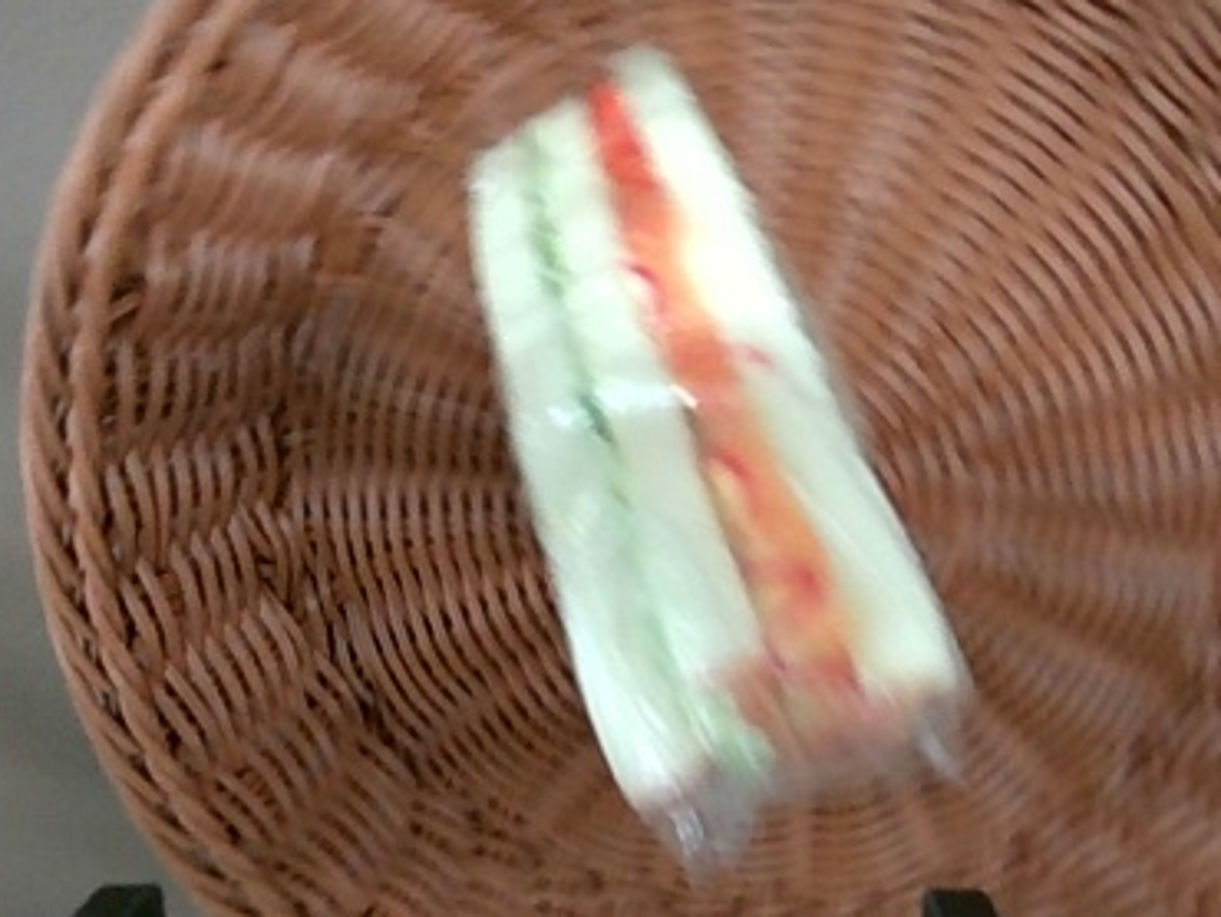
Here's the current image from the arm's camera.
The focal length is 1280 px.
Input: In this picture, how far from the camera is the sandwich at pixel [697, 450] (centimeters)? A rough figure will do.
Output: 19 centimeters
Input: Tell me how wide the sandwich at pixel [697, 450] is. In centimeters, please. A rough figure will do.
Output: 5 centimeters
